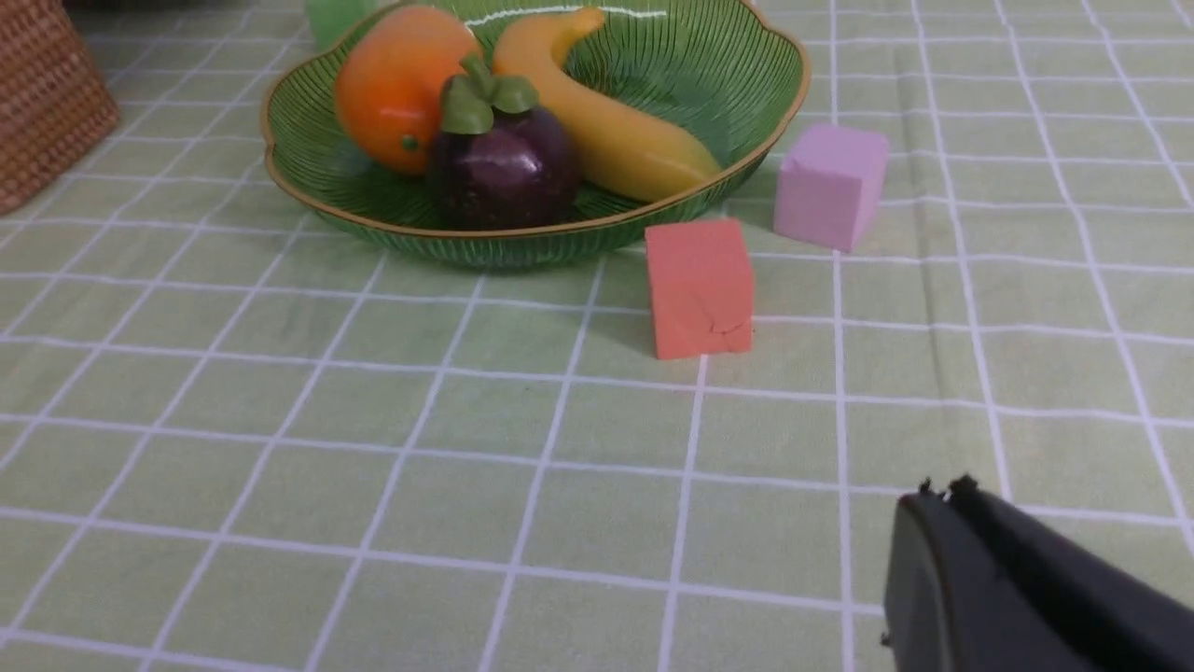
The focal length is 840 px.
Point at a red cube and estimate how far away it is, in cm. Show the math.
Location: (700, 286)
Edge pixels: (694, 222), (708, 354)
Size in pixels = √((708 - 694)² + (354 - 222)²) = 133 px
Actual size ≈ 4.9 cm
Distance from the camera = focal length × actual size / size in pixels = 840 × 4.9 / 133 = 30.9 cm
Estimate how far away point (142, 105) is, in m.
0.50
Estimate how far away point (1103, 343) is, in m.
0.30
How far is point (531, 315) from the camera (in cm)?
33.8
